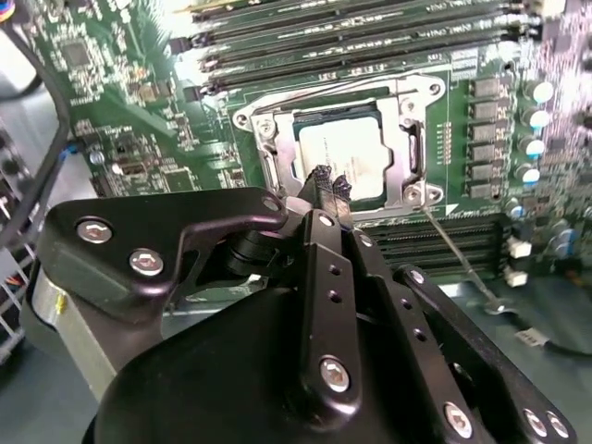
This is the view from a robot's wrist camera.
[INFO] distance the surface at (x=15, y=282) to the surface at (x=173, y=222): 21 cm
[INFO] d(the surface at (x=326, y=340), the surface at (x=496, y=423)): 5 cm
[INFO] the surface at (x=15, y=282) depth: 22 cm
[INFO] camera range to the surface at (x=548, y=366): 17 cm
[INFO] range to the surface at (x=462, y=266): 22 cm
